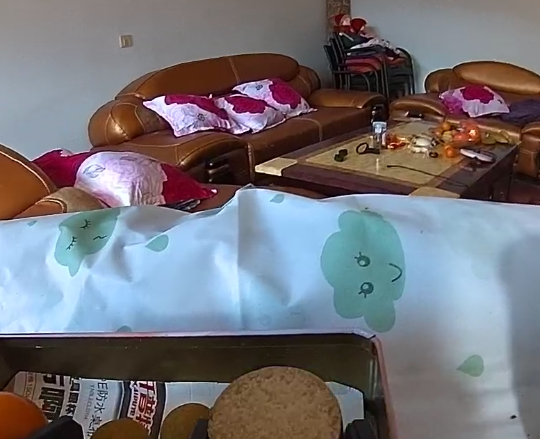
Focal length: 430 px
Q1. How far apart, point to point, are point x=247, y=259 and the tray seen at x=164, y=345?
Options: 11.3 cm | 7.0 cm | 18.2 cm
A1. 7.0 cm

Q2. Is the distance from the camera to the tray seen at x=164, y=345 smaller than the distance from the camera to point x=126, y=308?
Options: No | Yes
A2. Yes

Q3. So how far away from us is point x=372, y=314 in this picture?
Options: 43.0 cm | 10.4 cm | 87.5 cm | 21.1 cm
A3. 21.1 cm

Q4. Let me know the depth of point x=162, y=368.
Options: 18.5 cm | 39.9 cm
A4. 18.5 cm

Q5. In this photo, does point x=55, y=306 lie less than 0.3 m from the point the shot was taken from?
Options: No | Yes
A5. Yes

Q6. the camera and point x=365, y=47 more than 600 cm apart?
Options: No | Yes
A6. No

